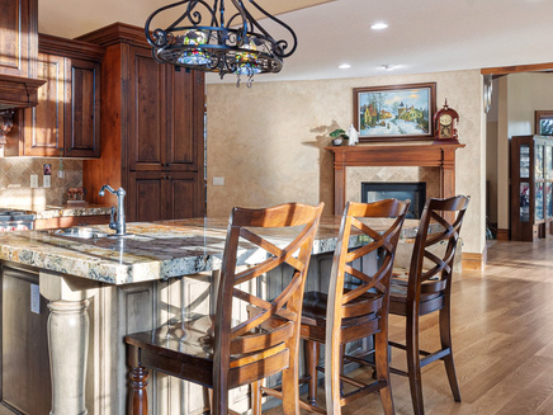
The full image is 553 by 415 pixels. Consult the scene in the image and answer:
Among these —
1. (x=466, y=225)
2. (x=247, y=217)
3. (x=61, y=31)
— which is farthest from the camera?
(x=466, y=225)

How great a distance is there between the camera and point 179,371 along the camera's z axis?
187cm

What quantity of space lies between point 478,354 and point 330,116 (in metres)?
4.66

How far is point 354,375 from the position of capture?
3.49 meters

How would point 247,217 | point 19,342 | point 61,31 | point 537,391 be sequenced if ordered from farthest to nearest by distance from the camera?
point 61,31
point 537,391
point 19,342
point 247,217

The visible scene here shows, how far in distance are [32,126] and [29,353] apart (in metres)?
2.73

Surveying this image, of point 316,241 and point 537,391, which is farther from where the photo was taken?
point 537,391

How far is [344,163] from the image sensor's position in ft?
25.9

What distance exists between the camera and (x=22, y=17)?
4.00m

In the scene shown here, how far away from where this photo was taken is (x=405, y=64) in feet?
23.3

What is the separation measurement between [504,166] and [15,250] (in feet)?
33.4

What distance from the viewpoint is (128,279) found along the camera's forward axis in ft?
5.63

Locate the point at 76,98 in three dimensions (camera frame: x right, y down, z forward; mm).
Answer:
(-1724, -941, 4737)

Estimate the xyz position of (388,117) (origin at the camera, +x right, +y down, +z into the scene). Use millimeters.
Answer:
(1386, -1183, 7808)

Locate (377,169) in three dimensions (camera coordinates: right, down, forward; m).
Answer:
(1.25, -0.52, 7.89)

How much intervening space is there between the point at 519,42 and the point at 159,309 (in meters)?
5.15

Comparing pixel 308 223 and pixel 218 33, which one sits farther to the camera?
pixel 218 33

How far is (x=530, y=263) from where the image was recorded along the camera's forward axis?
8.23 metres

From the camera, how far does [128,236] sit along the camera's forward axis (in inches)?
99.4

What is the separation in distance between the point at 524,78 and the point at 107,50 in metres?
8.54

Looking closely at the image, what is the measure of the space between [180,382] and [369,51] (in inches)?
189

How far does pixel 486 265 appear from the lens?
26.1 feet

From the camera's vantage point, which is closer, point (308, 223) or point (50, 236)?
point (308, 223)
